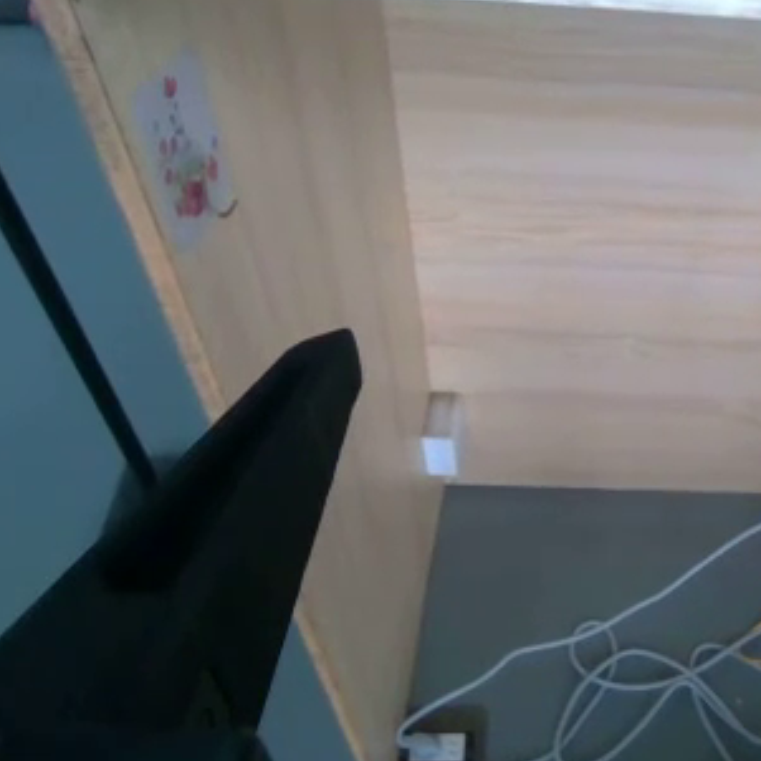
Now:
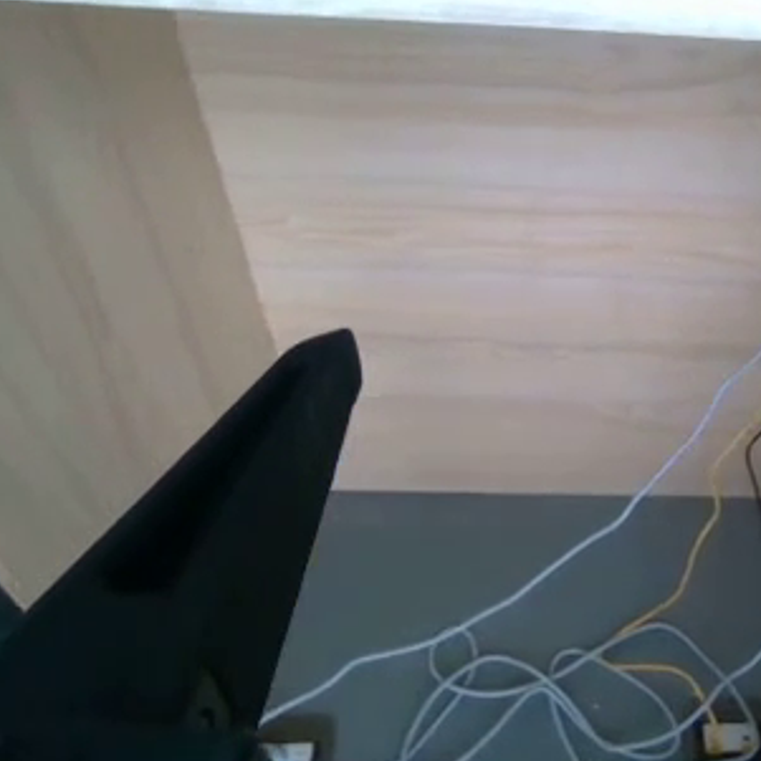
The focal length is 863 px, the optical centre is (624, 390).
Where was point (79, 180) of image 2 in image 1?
[335, 178]
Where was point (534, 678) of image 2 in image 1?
[677, 672]
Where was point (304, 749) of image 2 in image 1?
[457, 739]
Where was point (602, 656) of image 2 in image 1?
[740, 650]
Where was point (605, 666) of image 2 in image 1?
[744, 660]
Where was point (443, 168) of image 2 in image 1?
[625, 167]
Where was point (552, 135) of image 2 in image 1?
[738, 136]
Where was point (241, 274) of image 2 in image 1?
[411, 271]
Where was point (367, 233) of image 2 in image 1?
[538, 231]
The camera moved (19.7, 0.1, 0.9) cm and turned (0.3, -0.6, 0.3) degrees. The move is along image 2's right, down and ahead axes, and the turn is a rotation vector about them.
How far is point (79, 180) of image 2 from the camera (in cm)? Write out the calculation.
Match in image 1: (335, 178)
Lens distortion: small
With the camera's turn undone = (335, 178) rotated by (-0.3, 0.6, -0.3) degrees = (344, 185)
Disparity in x = 344 - 79 = 265 px
Pixels from centre = 344 - 624 = -280 px
Depth = (focal length * move right - pixels from centre * move ahead) / disparity = (863 * 19.7 - (-280) * 0.9) / 265 = (17001.1 - (-252)) / 265 = 17253.1 / 265 = 65.1 cm
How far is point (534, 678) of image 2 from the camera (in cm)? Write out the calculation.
Match in image 1: (677, 672)
Lens distortion: small
With the camera's turn undone = (677, 672) rotated by (-0.3, 0.6, -0.3) degrees = (688, 677)
Disparity in x = 688 - 534 = 154 px
Pixels from centre = 688 - 624 = 64 px
Depth = (focal length * move right - pixels from centre * move ahead) / disparity = (863 * 19.7 - 64 * 0.9) / 154 = (17001.1 - 57.6) / 154 = 16943.5 / 154 = 110.0 cm
